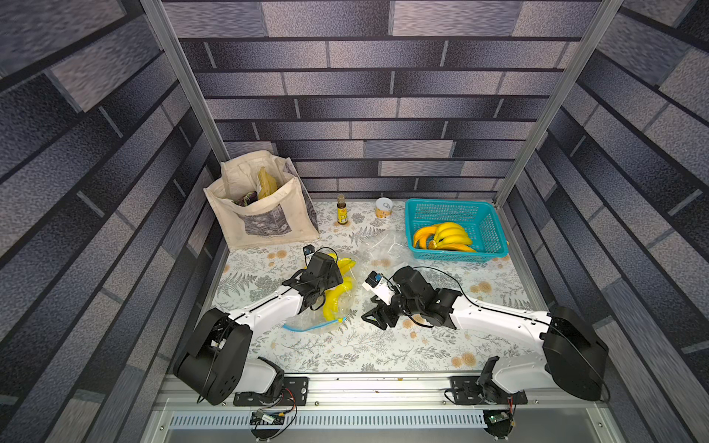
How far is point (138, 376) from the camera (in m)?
0.680
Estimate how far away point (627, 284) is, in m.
0.673
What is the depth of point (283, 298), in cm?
58.6
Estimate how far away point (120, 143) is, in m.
0.617
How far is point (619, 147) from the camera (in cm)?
68.8
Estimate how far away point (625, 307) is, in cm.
67.8
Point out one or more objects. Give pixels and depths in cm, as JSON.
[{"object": "small brown sauce bottle", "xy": [342, 212], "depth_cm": 109.2}, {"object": "yellow item in tote", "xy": [268, 184], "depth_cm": 95.9}, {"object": "small yellow tin can", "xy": [383, 207], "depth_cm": 114.2}, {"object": "beige canvas tote bag", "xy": [287, 214], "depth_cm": 93.8}]
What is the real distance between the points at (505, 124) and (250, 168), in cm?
97.5
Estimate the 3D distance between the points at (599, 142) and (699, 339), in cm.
50.6
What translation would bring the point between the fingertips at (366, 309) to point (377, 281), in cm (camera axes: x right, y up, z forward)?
2.8, 10.1, -8.7
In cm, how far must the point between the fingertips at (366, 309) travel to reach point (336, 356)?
17.5
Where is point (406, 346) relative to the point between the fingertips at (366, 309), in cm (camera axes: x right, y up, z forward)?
12.4, -12.8, 3.6
